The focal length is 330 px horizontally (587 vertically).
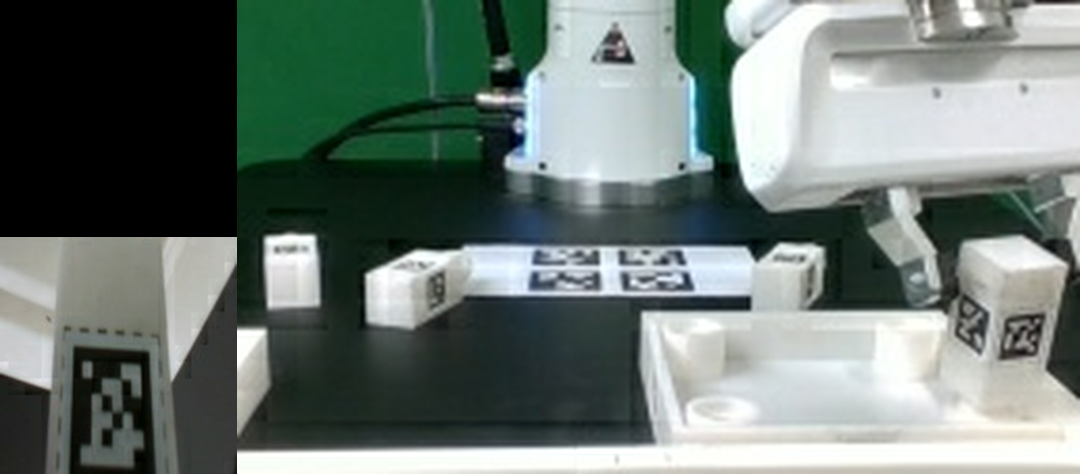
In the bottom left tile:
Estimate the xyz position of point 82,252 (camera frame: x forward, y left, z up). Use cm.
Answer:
(9.5, 1.1, 1.7)

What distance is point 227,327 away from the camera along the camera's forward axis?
181 millimetres

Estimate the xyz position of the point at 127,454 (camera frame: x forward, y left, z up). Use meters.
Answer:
(0.081, -0.002, -0.013)

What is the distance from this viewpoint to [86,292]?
92 millimetres

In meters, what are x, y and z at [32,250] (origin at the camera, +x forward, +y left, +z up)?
(0.127, 0.034, 0.023)

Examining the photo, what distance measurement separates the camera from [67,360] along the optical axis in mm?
86

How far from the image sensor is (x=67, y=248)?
0.312ft

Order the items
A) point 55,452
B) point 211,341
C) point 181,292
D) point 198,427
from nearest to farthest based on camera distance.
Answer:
1. point 55,452
2. point 181,292
3. point 211,341
4. point 198,427

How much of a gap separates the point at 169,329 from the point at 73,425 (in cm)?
6.9

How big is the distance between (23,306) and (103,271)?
2.05 inches

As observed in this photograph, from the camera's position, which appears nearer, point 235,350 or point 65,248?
point 65,248

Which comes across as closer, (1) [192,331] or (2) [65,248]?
(2) [65,248]

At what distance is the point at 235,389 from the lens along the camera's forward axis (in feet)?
0.678

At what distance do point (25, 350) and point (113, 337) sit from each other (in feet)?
0.200

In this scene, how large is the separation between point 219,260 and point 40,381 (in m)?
0.079

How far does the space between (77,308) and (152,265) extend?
0.077 feet

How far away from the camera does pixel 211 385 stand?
0.668ft

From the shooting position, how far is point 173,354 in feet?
0.484

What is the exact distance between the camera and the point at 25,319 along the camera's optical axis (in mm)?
132

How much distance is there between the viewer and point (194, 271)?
0.409 feet

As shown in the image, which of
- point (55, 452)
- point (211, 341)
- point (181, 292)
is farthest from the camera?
point (211, 341)
